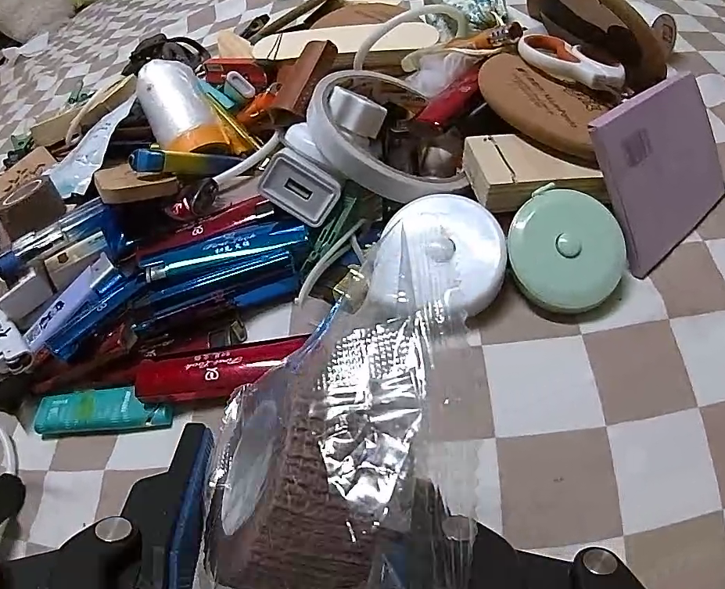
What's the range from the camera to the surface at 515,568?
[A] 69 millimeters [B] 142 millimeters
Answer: [A]
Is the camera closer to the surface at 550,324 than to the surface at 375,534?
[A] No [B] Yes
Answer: [A]
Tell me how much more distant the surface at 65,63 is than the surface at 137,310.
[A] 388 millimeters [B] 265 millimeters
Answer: [A]
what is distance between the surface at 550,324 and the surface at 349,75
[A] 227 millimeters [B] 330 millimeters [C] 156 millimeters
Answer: [C]
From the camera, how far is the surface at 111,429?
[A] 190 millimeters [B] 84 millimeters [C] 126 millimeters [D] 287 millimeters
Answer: [A]
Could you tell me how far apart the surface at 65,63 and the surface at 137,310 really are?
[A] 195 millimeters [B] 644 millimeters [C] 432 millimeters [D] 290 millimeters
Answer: [B]
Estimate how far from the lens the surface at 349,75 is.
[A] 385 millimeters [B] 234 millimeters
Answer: [B]
